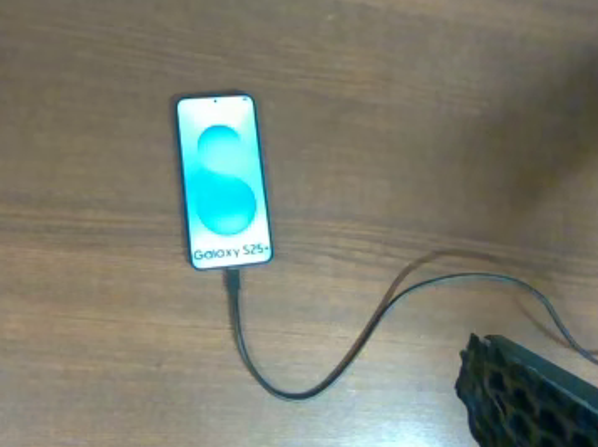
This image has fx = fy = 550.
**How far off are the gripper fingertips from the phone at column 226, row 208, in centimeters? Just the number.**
40.1

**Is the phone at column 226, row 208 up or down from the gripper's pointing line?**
down

